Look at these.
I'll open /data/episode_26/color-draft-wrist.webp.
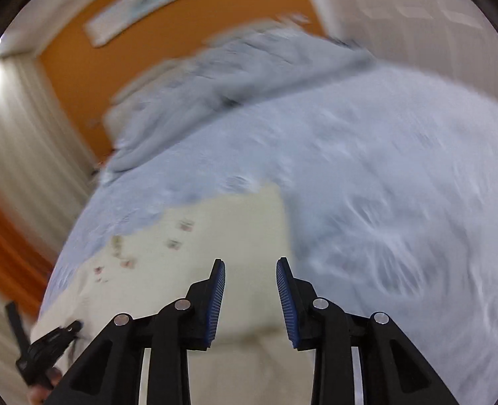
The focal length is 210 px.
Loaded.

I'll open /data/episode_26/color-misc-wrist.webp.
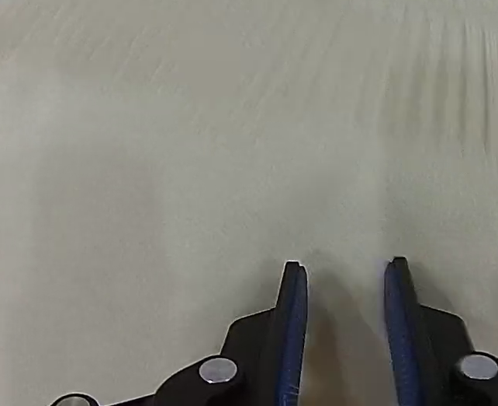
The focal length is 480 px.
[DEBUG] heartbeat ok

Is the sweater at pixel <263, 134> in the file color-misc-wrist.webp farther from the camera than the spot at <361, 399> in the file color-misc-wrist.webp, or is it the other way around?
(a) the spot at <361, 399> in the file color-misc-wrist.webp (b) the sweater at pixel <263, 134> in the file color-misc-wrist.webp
b

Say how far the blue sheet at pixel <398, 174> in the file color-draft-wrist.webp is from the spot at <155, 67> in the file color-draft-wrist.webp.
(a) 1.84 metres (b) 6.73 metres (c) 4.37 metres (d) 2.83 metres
a

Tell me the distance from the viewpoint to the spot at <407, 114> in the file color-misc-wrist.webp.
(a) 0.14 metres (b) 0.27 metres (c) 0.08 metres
a

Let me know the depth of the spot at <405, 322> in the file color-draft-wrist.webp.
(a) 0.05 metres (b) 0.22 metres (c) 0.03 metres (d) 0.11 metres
d

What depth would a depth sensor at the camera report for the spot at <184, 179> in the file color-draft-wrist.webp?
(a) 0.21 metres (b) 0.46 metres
b

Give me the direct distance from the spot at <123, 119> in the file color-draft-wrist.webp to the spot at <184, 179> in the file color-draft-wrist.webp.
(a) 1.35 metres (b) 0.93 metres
a

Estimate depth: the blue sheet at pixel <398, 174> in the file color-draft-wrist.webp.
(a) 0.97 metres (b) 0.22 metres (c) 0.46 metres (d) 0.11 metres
b

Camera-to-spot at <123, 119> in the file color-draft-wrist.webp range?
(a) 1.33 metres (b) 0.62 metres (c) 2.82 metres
a

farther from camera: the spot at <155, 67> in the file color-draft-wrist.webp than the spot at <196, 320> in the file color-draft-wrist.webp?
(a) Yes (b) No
a

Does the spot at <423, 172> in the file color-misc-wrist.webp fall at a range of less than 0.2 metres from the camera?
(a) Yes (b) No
a

